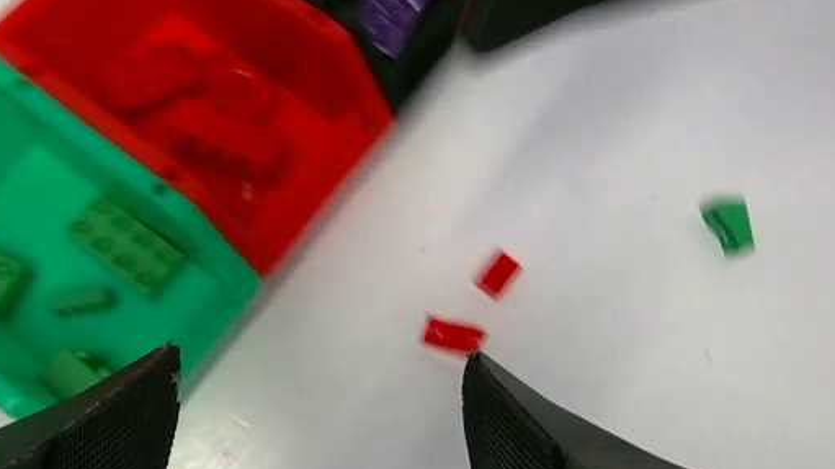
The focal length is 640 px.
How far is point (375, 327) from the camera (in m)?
0.37
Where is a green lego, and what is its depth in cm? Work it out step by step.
Pixel: (726, 226)
Edge pixels: (720, 196), (735, 255)
Apparent size = √((735 − 720)² + (255 − 196)²) = 61 px
Real size ≈ 3.7 cm
Distance = focal length × real size ÷ apparent size = 640 × 3.7 ÷ 61 = 38.8 cm
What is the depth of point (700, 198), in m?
0.40
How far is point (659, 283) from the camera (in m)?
0.38
